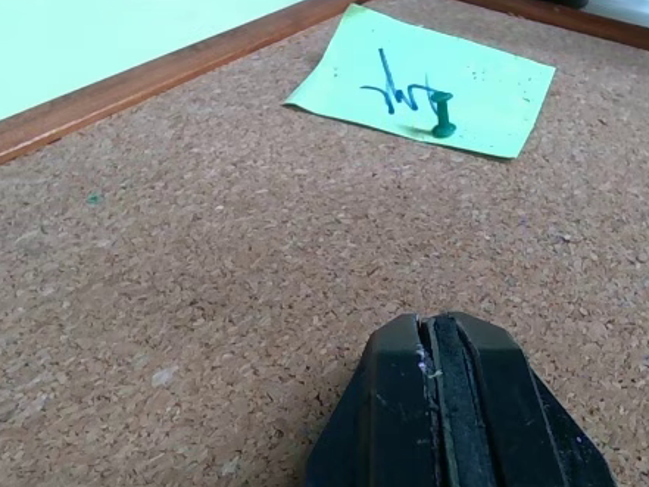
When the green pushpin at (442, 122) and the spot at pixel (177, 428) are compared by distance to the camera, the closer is the spot at pixel (177, 428).
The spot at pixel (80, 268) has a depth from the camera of 0.14 m.
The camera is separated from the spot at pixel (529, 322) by 0.12 m.
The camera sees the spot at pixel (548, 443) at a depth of 0.06 m.
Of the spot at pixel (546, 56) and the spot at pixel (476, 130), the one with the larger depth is the spot at pixel (546, 56).
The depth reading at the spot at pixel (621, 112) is 0.19 m.
